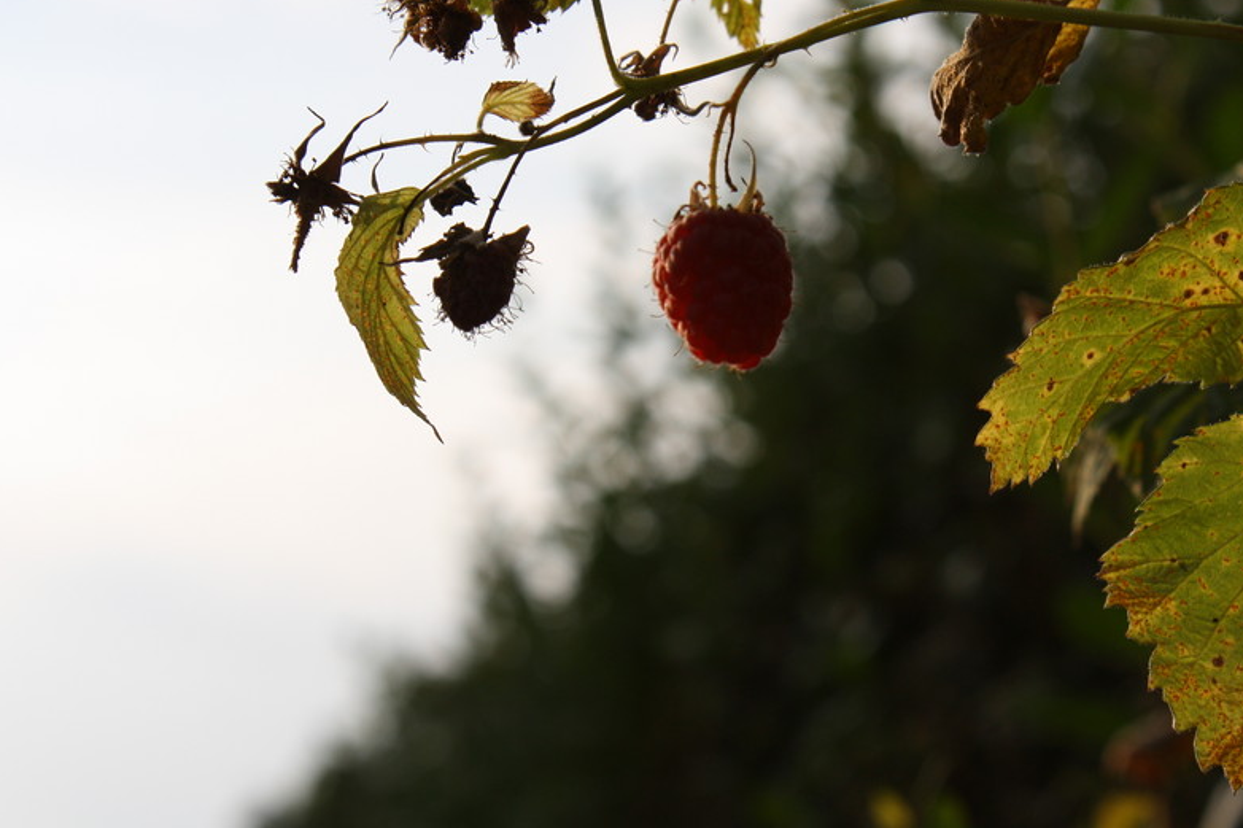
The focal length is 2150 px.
- depth of the withered brown leaf near [1006, 61]
- approx. 24.9 cm
- does the red raspberry sit closer to the lens than point [1118, 377] does
True or false?
- false
- Does point [318, 175] sit beyond the 39 cm mark from the camera? True or false?
- false
- Let me know the depth of point [1204, 359].
- approx. 24.2 cm
- Looking at this photo, what's the depth of point [1240, 569]?
- approx. 24.0 cm
- If I drew a straight line from point [1204, 359] to the red raspberry near [725, 283], how long would it be?
- approx. 6.5 cm
